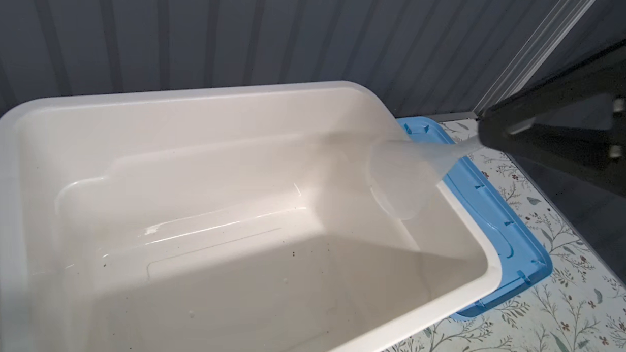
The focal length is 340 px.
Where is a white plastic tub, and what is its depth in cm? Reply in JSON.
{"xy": [209, 265], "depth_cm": 39.2}
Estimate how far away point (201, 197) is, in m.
0.38
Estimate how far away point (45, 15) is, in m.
0.34
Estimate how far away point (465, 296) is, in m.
0.25
